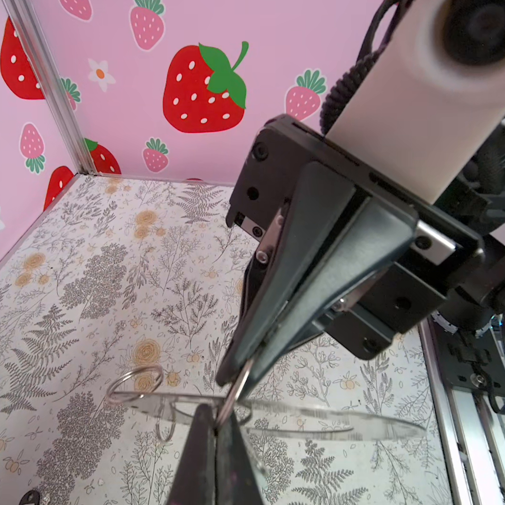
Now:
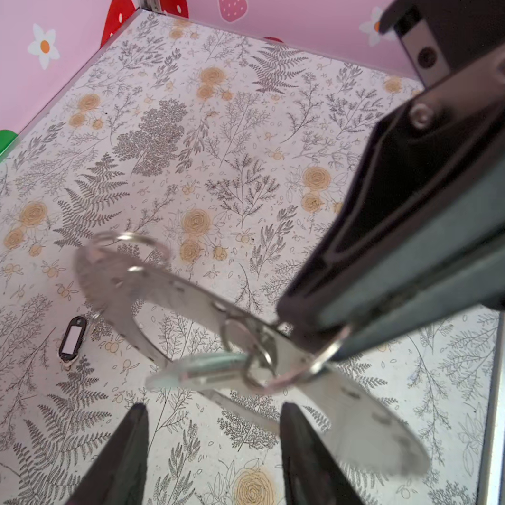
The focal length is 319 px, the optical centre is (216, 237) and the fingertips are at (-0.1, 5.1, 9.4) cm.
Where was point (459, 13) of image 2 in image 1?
[257, 210]
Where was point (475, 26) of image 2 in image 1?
[264, 214]
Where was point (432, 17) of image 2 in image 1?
[248, 214]
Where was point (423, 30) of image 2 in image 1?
[248, 220]
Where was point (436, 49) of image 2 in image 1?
[258, 226]
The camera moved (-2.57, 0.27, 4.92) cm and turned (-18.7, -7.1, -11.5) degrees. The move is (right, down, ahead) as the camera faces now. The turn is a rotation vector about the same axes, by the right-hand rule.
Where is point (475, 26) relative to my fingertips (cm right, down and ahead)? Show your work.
Same point in image 1: (264, 214)
Lens distortion: small
Corrected for the turn = (264, 214) rotated by (18.7, 7.1, 11.5) degrees = (326, 117)
Disparity in x = 326 - 475 = -149 px
Pixels from centre = 326 - 216 = 110 px
Depth = (focal length * move right - pixels from centre * move ahead) / disparity = (319 * (-2.57) - 110 * 4.92) / (-149) = (-819.83 - 541.2) / (-149) = -1361.03 / (-149) = 9.1 cm
Right of the camera ≈ 7.4 cm
Down from the camera ≈ -5.7 cm
From the fingertips = (right, down, depth) - fingertips = (7.4, -5.7, 9.1) - (-0.1, 5.1, 9.4) = (7.5, -10.8, -0.3) cm
Would the fingertips close on that exact spot? no
